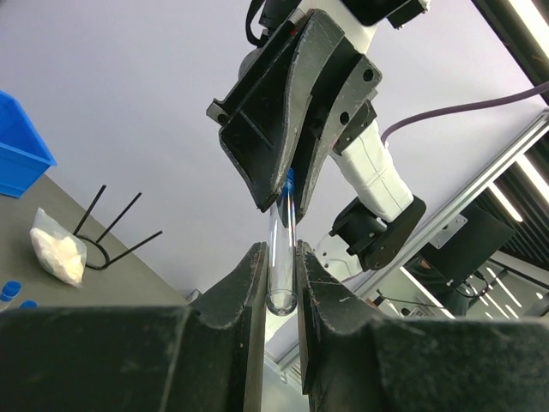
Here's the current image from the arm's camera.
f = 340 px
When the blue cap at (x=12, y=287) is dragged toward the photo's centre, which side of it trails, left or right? left
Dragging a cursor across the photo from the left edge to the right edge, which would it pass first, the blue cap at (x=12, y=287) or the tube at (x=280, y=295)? the blue cap
